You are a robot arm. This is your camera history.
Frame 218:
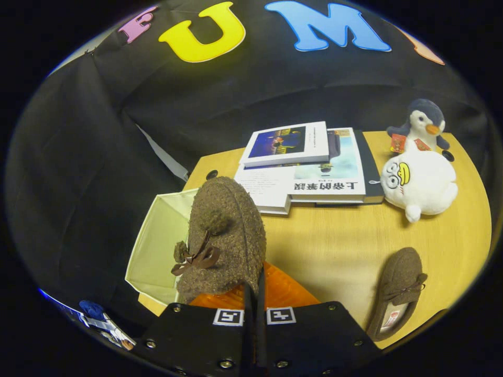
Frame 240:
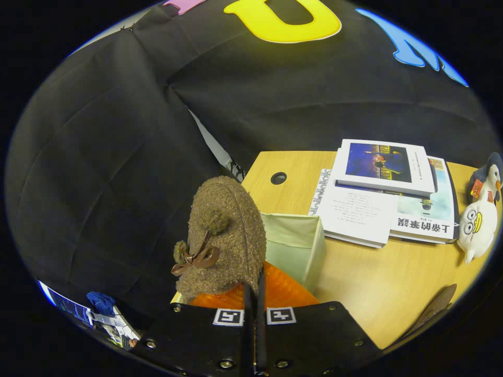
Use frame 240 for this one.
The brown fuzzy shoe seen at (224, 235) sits 12 cm from the camera.
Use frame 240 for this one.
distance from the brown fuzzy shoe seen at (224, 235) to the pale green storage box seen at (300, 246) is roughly 30 cm
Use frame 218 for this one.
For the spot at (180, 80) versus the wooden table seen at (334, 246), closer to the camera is the wooden table seen at (334, 246).
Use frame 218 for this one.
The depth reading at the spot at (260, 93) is 54 cm.
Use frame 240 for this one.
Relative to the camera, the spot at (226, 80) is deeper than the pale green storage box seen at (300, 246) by 17 cm.
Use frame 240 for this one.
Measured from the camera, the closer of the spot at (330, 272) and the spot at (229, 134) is the spot at (330, 272).
